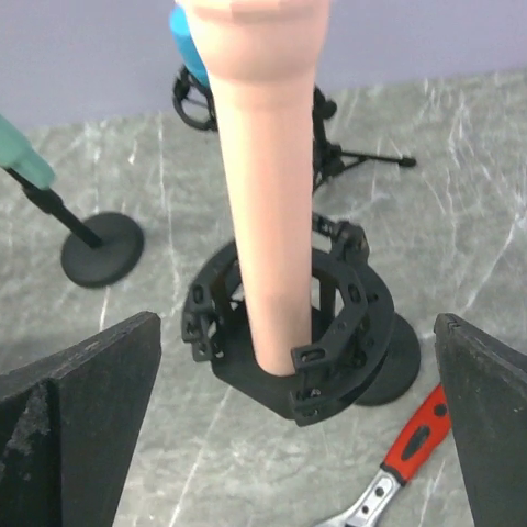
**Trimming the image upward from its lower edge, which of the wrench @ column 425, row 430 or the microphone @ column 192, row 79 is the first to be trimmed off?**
the wrench

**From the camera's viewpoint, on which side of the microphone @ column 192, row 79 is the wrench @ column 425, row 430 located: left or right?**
right

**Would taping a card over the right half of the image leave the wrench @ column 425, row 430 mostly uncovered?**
no

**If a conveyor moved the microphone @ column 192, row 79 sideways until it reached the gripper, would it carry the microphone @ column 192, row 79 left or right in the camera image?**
right

